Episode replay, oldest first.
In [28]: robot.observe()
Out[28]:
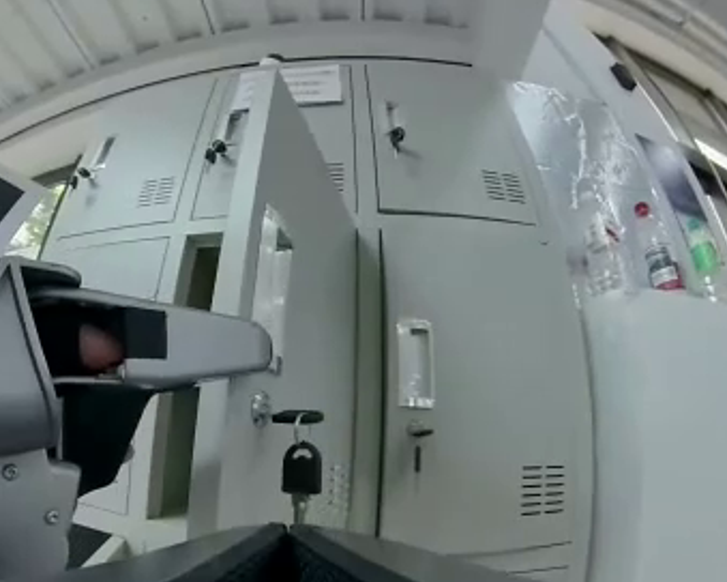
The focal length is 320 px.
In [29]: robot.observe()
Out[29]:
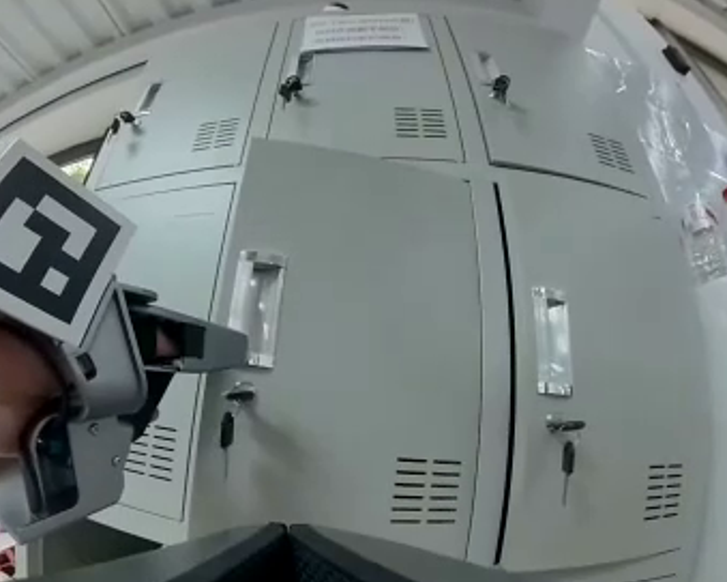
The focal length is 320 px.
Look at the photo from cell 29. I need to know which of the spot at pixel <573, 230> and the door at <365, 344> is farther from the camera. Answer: The spot at pixel <573, 230>.
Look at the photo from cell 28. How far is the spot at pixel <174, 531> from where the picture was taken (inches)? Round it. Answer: 11 inches.
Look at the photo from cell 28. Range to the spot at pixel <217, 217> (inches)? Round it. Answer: 19 inches.
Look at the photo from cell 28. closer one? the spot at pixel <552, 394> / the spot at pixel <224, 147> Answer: The spot at pixel <552, 394>.
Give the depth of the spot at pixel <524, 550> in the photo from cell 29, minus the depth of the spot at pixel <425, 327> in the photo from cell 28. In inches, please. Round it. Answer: -7 inches.
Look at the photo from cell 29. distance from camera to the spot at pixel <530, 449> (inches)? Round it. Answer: 11 inches.
